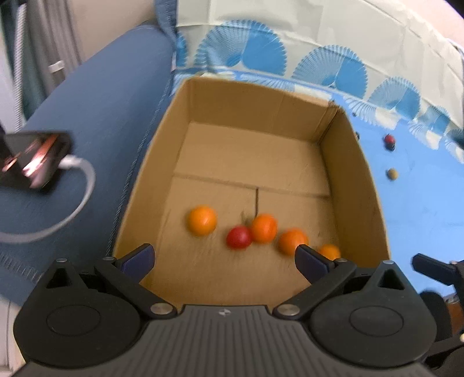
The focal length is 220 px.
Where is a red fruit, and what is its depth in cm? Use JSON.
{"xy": [239, 237], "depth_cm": 26.5}
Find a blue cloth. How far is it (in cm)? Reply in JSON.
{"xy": [112, 105], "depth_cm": 26.4}
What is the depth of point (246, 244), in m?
0.270
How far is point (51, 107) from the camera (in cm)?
22.3
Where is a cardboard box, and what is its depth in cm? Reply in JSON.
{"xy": [234, 148], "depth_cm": 37.8}
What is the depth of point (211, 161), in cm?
35.7
